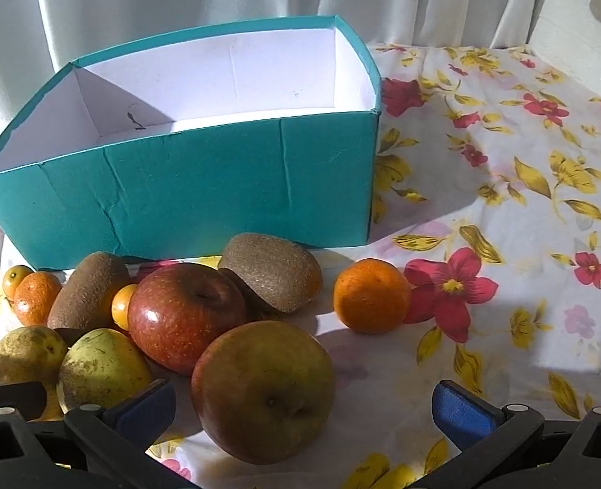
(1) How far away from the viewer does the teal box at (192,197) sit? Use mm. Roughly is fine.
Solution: 231
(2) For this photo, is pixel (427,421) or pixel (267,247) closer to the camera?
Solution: pixel (427,421)
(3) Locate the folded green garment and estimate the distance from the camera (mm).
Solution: Not visible.
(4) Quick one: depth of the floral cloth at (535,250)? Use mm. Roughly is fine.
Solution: 268
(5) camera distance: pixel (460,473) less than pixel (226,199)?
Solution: Yes.
